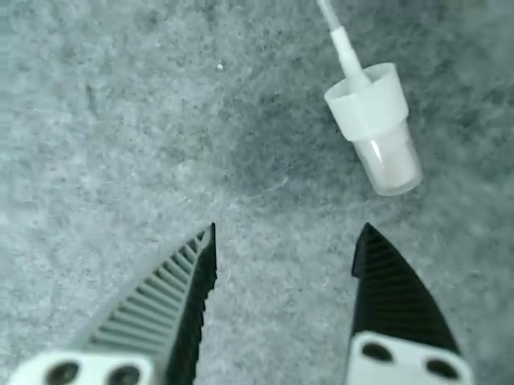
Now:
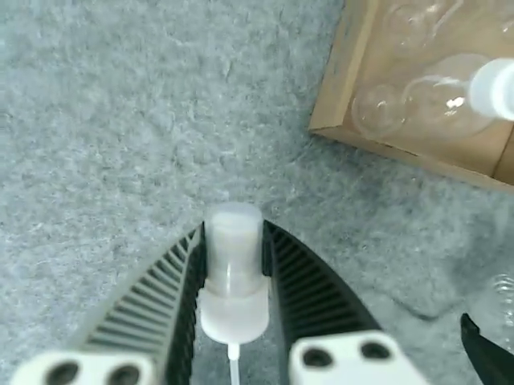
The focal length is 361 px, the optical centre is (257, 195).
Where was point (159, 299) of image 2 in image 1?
on the gripper
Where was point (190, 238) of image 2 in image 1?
on the gripper
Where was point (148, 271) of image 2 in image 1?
on the gripper
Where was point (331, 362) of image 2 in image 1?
on the gripper
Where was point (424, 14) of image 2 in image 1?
out of view
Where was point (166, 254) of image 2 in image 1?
on the gripper
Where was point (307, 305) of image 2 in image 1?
on the gripper
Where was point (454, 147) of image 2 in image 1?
out of view
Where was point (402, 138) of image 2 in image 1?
out of view
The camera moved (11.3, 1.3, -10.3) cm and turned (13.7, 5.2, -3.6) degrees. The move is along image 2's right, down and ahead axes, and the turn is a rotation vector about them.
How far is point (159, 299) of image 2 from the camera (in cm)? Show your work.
In image 1: it moves with the camera, so can't triangulate
Depth ≈ 9.3 cm
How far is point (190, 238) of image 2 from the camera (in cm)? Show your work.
In image 1: it moves with the camera, so can't triangulate
Depth ≈ 12.3 cm
